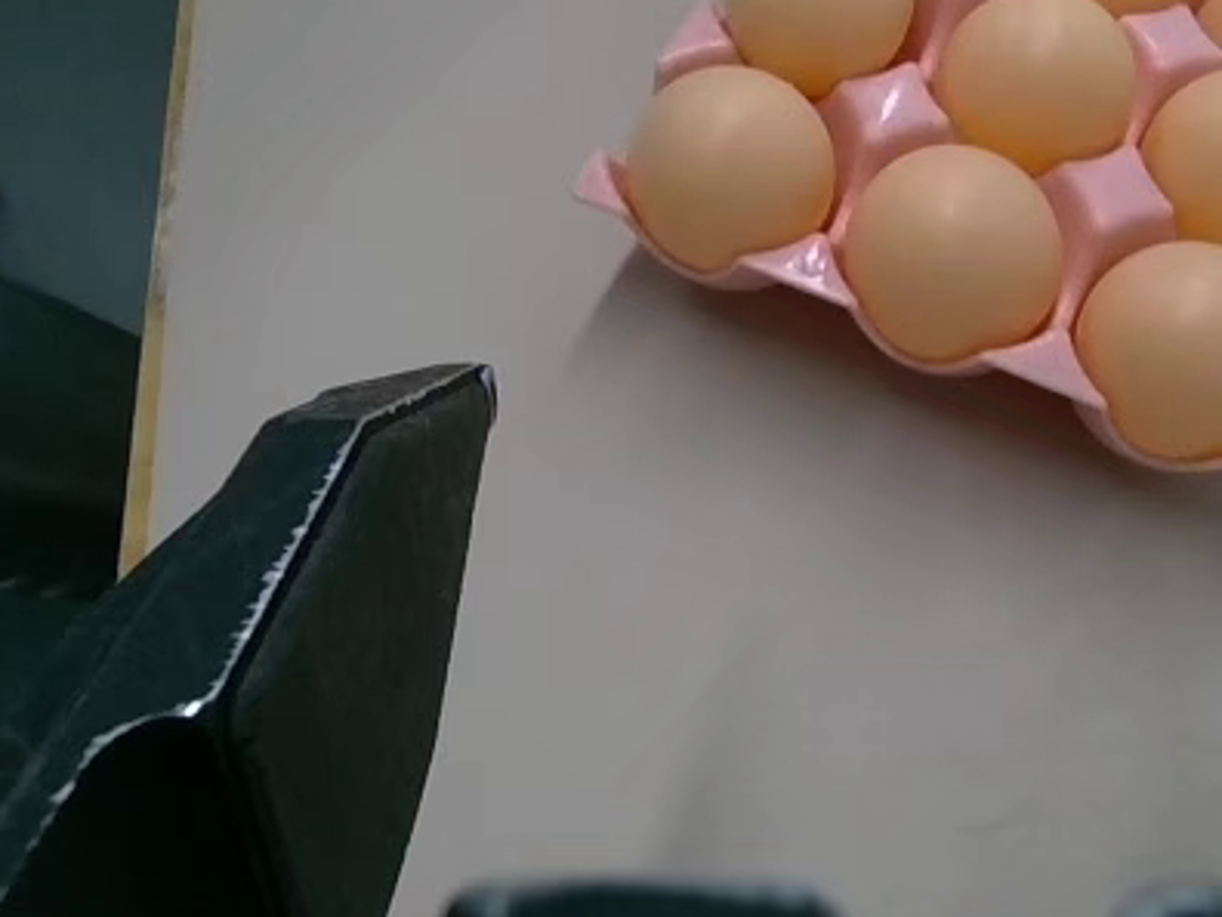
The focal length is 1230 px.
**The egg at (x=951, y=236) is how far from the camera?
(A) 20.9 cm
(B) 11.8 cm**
A

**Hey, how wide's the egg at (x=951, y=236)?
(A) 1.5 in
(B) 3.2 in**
A

